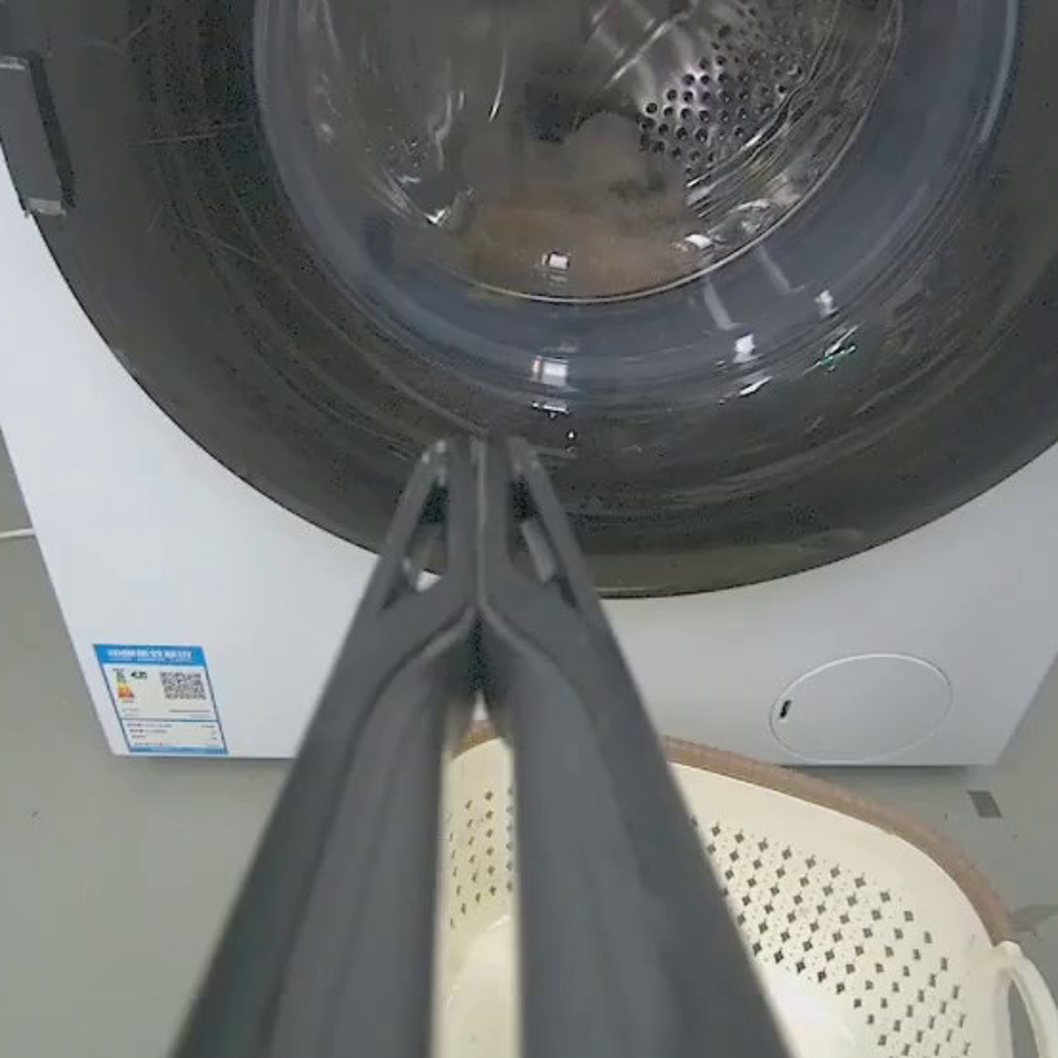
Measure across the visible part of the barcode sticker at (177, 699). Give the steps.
Real span ≈ 6.9 cm
Edge pixels: (108, 698), (215, 701)
Span in pixels = √((215 - 108)² + (701 - 698)²) = 107 px
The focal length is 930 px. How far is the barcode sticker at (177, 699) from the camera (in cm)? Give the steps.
Distance from the camera = focal length × real span / span in pixels = 930 × 6.9 / 107 = 60.0 cm
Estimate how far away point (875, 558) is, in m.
0.526
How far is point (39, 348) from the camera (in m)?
0.456
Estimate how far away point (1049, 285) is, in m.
0.379
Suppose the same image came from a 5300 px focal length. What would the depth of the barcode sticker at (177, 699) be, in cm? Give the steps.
Distance from the camera = focal length × real span / span in pixels = 5300 × 6.9 / 107 = 341.8 cm
